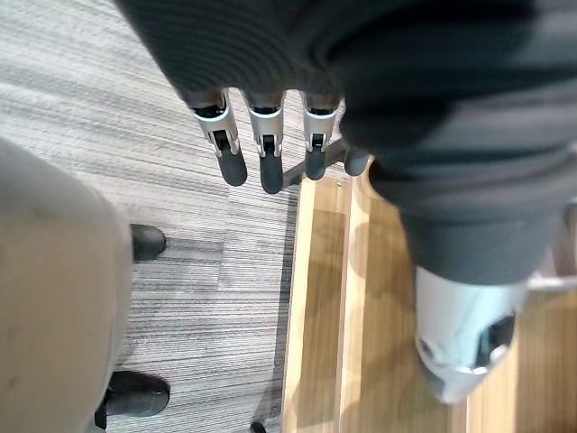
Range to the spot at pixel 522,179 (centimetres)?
Somewhere near 4.6 cm.
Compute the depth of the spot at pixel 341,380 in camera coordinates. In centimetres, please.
Around 34.4 cm.
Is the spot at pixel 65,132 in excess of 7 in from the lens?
yes
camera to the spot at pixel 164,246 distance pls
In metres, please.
0.509 m or so.
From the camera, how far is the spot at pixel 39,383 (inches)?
5.6 in from the camera.
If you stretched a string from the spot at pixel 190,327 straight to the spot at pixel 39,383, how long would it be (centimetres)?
Roughly 41.1 cm in a straight line.
